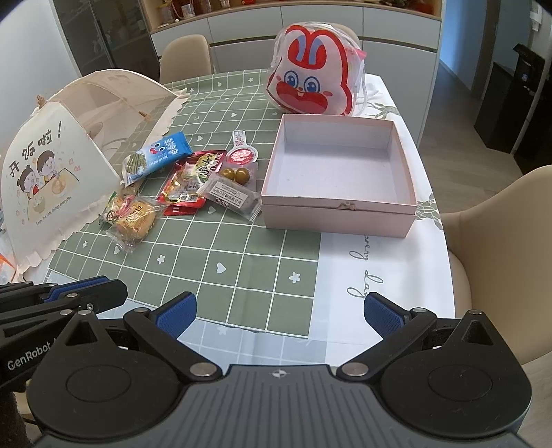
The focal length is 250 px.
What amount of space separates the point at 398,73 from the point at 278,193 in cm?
128.1

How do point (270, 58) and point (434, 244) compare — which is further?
point (270, 58)

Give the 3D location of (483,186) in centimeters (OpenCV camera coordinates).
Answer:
(142.8, -32.5, 137.3)

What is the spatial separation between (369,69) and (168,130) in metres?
1.17

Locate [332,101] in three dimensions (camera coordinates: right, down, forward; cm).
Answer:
(9.9, -25.0, 44.0)

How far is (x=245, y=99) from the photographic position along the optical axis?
60.9 centimetres

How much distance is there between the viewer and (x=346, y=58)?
1.218 ft

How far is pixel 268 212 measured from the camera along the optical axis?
1.106ft

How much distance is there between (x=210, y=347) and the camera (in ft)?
0.92

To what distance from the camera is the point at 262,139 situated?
1.612ft

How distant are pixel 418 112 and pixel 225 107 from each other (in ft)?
4.19

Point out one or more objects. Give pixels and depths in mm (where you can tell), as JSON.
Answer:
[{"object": "red packet", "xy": [188, 182], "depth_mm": 412}, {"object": "blue packet", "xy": [159, 155], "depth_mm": 447}, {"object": "pink box", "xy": [338, 214], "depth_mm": 318}, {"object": "grey bar", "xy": [234, 198], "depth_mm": 385}, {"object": "rabbit-shaped bag", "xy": [310, 75], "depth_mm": 423}, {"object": "cream mesh food cover", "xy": [69, 155]}]

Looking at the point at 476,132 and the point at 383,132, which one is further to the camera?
the point at 476,132

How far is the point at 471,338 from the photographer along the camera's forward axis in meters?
0.07

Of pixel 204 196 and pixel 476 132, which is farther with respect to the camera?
pixel 476 132

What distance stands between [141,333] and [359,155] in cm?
44.9

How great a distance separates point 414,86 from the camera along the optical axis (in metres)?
1.16

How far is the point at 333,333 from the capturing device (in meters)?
0.28
